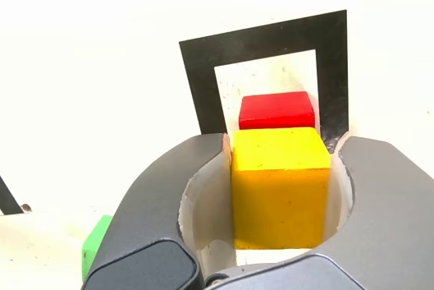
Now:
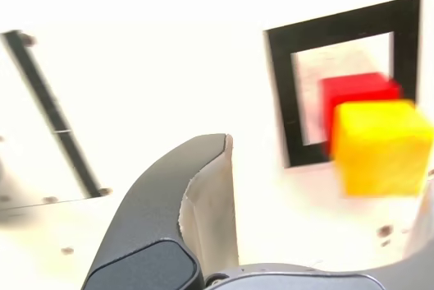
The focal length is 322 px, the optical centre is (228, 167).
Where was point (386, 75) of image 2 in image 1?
[311, 95]
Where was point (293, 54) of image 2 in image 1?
[217, 68]
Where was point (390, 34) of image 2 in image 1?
[315, 51]
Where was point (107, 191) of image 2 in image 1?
[28, 207]
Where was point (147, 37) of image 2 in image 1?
[54, 43]
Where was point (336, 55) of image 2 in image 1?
[260, 71]
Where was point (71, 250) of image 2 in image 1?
out of view
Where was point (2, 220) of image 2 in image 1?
out of view
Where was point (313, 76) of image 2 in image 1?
[237, 93]
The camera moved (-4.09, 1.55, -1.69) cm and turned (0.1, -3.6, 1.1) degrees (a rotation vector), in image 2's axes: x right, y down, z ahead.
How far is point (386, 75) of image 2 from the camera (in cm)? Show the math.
Match in image 1: (311, 95)
Lens distortion: small
Without the rotation = (311, 95) rotated by (-0.1, 3.6, -1.1) degrees = (331, 92)
Shift in x = 331 - 386 = -55 px
Pixels from centre = 331 - 228 = 103 px
Depth = (focal length × move right - pixels from centre × move ahead) / shift = (322 × (-4.09) - 103 × (-1.69)) / (-55) = (-1316.98 - (-174.07)) / (-55) = -1142.91 / (-55) = 20.8 cm
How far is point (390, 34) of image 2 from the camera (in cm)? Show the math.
Match in image 1: (315, 51)
Lens distortion: small
Without the rotation = (315, 51) rotated by (-0.1, 3.6, -1.1) degrees = (335, 48)
Shift in x = 335 - 390 = -55 px
Pixels from centre = 335 - 228 = 107 px
Depth = (focal length × move right - pixels from centre × move ahead) / shift = (322 × (-4.09) - 107 × (-1.69)) / (-55) = (-1316.98 - (-180.83)) / (-55) = -1136.15 / (-55) = 20.7 cm
